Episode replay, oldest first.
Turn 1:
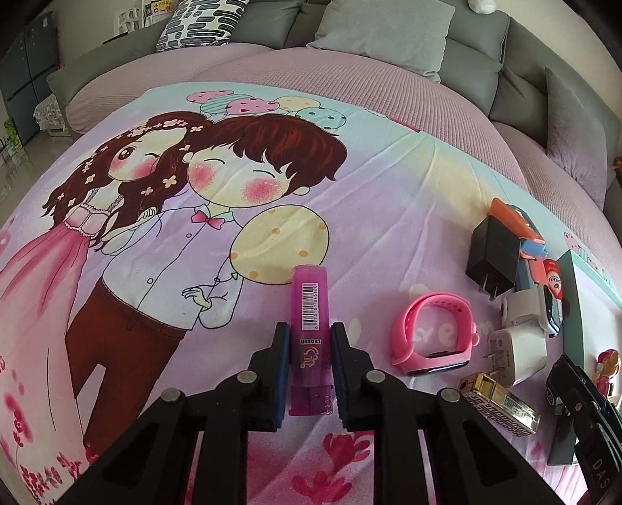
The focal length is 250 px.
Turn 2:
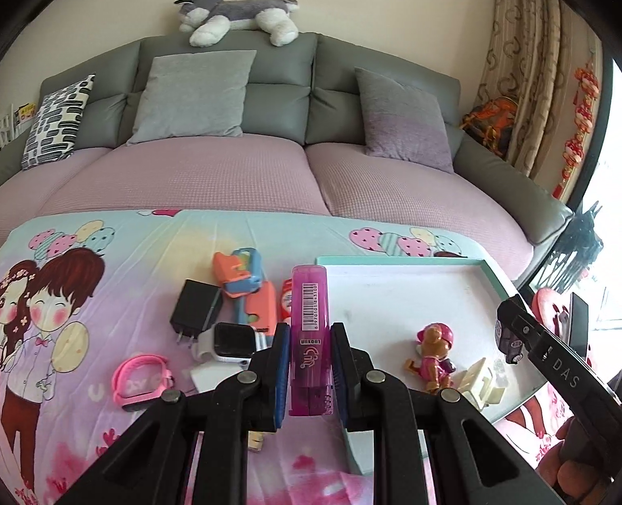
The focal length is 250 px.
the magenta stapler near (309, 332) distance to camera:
11 centimeters
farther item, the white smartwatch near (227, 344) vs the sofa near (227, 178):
The sofa
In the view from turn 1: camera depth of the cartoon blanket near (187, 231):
16 centimeters
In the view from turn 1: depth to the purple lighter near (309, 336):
11 centimeters
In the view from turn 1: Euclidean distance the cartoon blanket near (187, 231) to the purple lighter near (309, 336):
11 centimeters
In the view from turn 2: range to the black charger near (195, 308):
21 centimeters
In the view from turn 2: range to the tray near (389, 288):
30 centimeters
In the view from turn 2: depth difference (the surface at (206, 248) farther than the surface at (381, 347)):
7 centimeters
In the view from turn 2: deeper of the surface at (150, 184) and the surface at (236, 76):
The surface at (236, 76)
